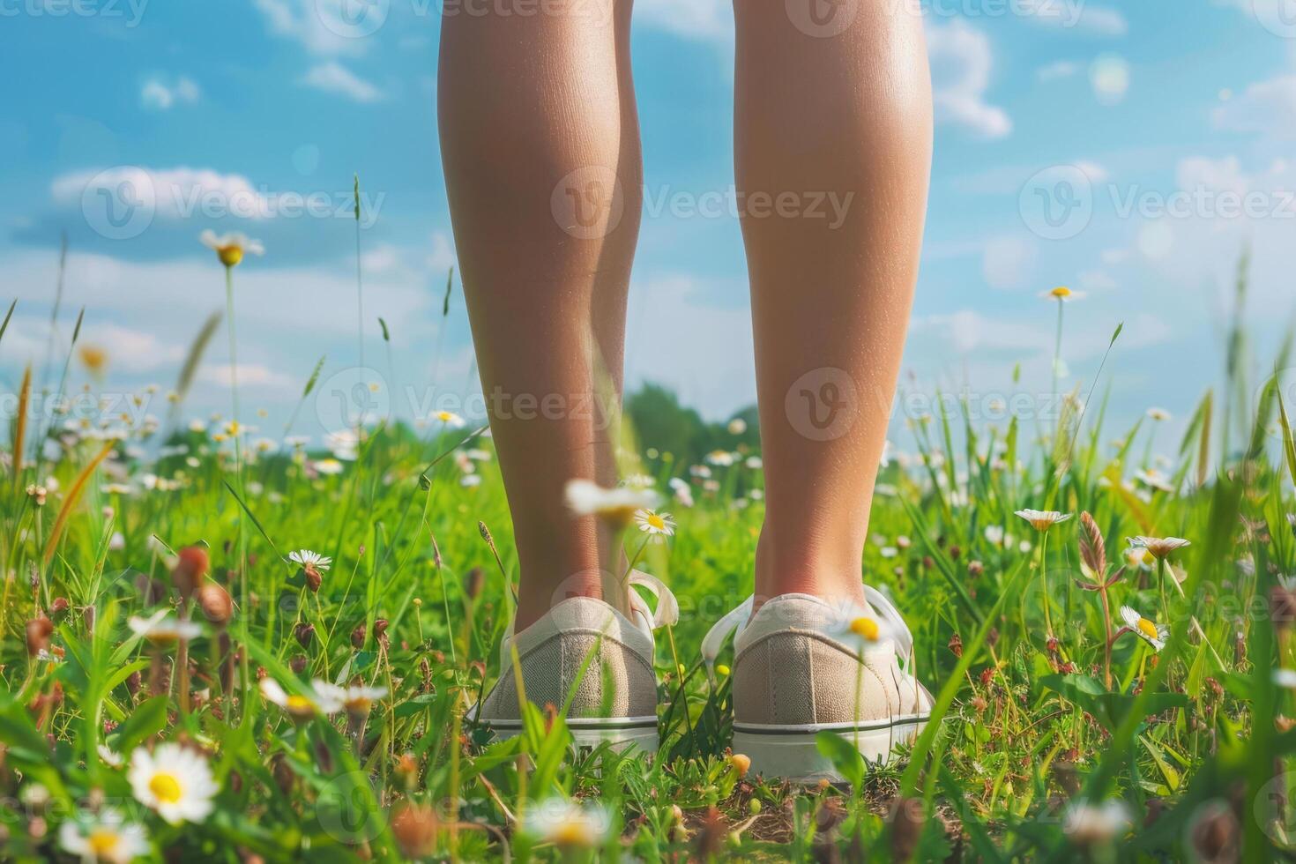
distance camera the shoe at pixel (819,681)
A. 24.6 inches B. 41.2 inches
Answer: A
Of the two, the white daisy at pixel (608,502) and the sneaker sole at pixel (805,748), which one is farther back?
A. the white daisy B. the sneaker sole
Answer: B
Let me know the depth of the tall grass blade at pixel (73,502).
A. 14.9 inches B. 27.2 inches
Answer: B
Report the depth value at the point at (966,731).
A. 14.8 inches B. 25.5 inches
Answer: B
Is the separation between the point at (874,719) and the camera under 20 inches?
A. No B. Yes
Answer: A
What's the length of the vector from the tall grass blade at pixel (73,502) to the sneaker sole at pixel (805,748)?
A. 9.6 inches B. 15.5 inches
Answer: B
